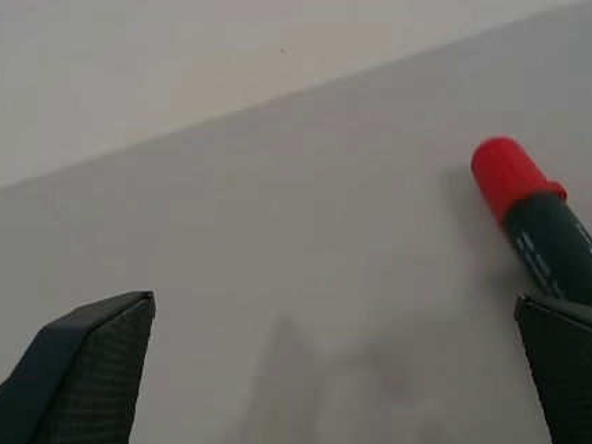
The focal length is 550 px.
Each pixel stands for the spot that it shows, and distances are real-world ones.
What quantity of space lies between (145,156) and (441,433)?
19.2 centimetres

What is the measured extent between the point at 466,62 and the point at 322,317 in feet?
0.440

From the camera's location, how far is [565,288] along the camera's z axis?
13.6 cm

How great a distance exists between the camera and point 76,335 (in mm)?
73

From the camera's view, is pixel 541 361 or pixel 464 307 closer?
pixel 541 361

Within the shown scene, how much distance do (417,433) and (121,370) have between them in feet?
0.248

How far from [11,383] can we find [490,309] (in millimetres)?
119

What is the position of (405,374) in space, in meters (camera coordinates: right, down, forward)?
(0.028, 0.040, 0.139)

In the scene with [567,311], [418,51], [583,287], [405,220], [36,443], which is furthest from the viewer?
[418,51]

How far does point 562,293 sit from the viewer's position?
13.6 cm

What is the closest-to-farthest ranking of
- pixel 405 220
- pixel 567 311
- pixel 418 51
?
pixel 567 311
pixel 405 220
pixel 418 51

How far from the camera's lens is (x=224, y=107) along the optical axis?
273 millimetres

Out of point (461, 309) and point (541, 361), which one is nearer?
point (541, 361)

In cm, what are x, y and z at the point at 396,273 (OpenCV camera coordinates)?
(3.0, 1.6, 16.4)

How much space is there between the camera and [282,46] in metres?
0.300

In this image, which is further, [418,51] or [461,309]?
[418,51]

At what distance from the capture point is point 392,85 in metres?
0.238

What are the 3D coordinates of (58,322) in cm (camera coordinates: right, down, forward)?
(-3.4, 1.5, 7.8)

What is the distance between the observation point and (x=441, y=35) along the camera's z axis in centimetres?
25.5

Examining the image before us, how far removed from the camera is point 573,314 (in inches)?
3.29

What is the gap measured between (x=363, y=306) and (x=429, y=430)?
0.043 meters

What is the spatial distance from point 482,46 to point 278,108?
0.301 ft

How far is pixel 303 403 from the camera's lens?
0.142m
